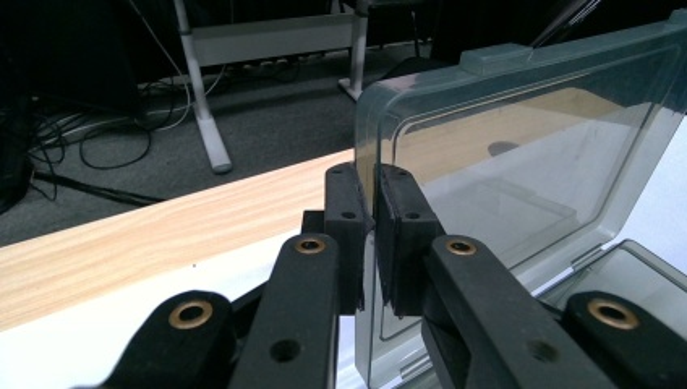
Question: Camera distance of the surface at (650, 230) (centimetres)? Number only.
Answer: 29.2

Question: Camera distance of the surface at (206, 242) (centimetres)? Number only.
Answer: 28.3

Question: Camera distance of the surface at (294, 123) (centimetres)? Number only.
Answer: 157.5

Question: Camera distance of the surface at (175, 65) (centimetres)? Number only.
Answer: 150.0

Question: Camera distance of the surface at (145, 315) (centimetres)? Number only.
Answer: 21.3

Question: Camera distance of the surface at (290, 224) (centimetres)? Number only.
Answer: 30.2

